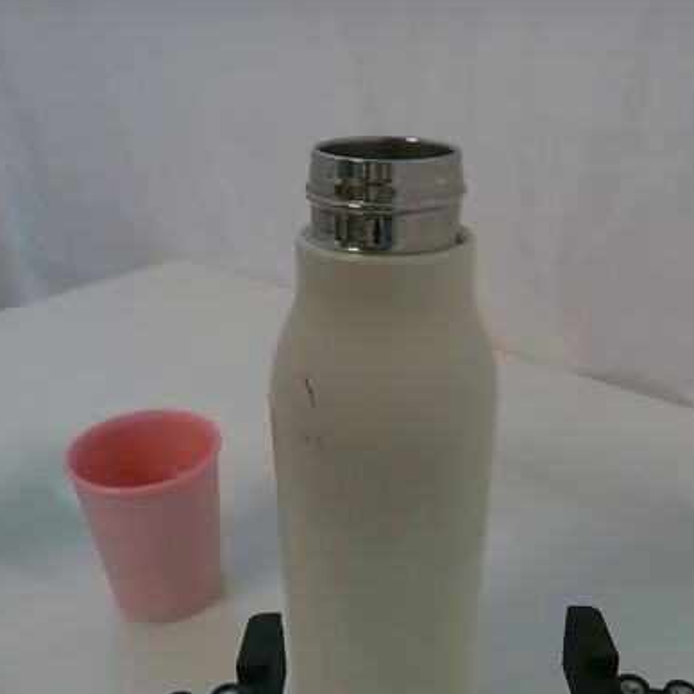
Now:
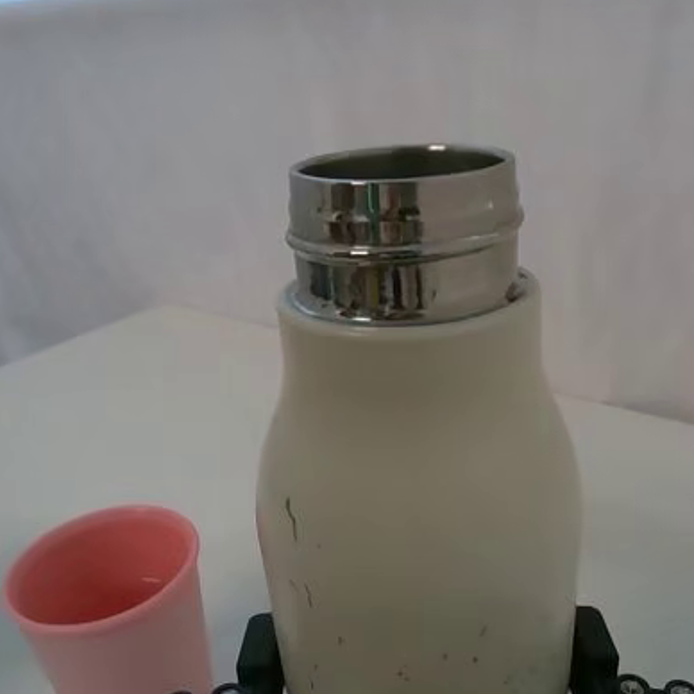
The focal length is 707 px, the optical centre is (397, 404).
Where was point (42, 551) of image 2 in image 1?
[92, 438]
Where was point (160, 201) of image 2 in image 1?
[185, 161]
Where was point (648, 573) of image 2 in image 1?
[589, 507]
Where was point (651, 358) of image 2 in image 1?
[616, 333]
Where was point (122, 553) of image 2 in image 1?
[154, 448]
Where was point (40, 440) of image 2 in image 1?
[68, 368]
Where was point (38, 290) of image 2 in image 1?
[61, 237]
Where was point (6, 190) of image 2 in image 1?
[38, 140]
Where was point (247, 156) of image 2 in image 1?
[270, 126]
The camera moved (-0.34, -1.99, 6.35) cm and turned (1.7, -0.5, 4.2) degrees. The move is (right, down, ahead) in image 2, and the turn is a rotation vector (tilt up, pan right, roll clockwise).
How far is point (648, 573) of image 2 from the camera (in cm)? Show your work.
In image 1: (589, 507)
Lens distortion: small
Corrected for the turn = (589, 507) rotated by (-1.7, 0.5, -4.2) degrees = (604, 514)
Shift in y = 514 − 573 = -59 px
Pixels from centre = 514 − 404 = 110 px
Depth = (focal length × move down − pixels from centre × move ahead) ÷ shift = (707 × (-1.99) − 110 × 6.35) ÷ (-59) = (-1406.93 − 698.5) ÷ (-59) = -2105.43 ÷ (-59) = 35.7 cm
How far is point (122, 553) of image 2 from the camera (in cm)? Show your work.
In image 1: (154, 448)
Lens distortion: small
Corrected for the turn = (154, 448) rotated by (-1.7, 0.5, -4.2) degrees = (165, 486)
Shift in y = 486 − 553 = -67 px
Pixels from centre = 486 − 404 = 82 px
Depth = (focal length × move down − pixels from centre × move ahead) ÷ shift = (707 × (-1.99) − 82 × 6.35) ÷ (-67) = (-1406.93 − 520.7) ÷ (-67) = -1927.63 ÷ (-67) = 28.8 cm
